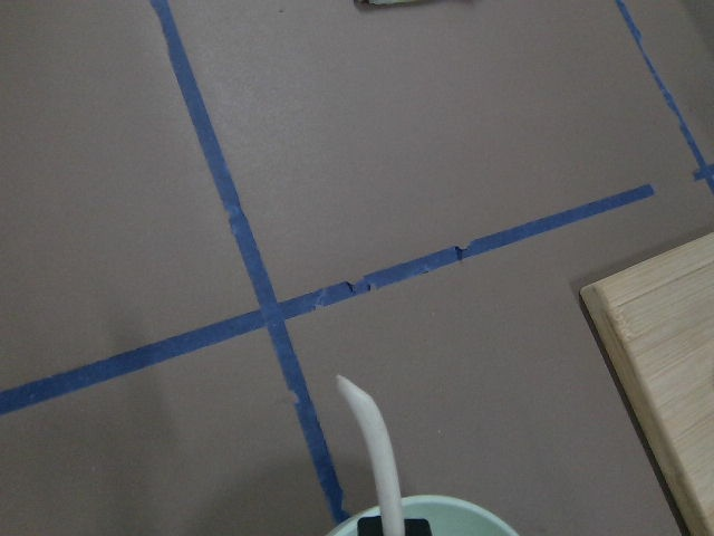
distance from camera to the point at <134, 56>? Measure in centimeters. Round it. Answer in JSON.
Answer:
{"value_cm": 29}
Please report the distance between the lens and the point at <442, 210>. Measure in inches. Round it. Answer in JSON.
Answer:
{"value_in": 13}
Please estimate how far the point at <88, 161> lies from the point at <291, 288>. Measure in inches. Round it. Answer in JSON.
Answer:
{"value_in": 5}
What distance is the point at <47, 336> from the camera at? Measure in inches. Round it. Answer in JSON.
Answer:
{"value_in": 9}
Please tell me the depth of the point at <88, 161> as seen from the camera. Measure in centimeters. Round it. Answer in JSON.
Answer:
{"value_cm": 27}
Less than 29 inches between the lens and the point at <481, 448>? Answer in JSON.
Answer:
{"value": true}
